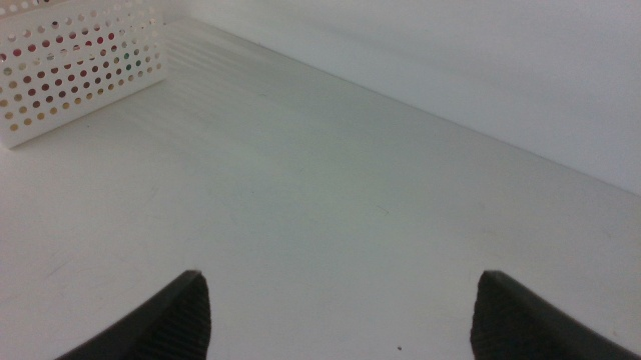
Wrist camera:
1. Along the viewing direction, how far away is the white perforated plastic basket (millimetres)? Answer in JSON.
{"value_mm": 521}
